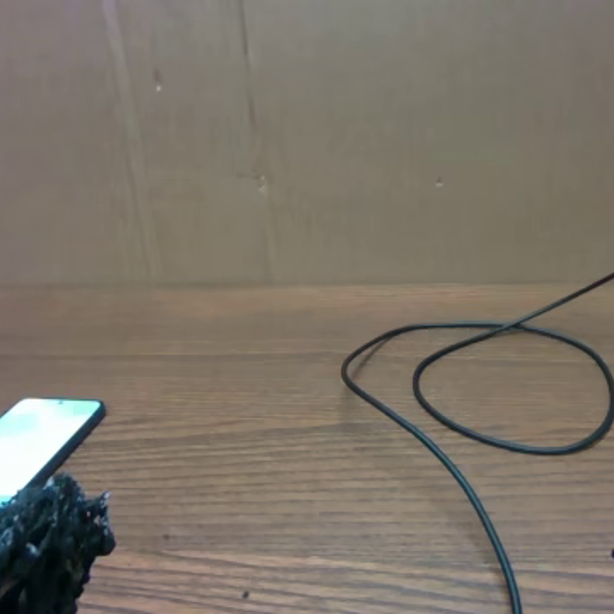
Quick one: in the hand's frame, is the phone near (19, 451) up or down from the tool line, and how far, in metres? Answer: It's 0.181 m down.
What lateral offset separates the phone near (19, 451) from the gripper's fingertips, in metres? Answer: Best guess: 0.245 m left.
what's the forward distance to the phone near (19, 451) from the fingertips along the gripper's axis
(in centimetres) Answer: The phone near (19, 451): 23.2 cm.
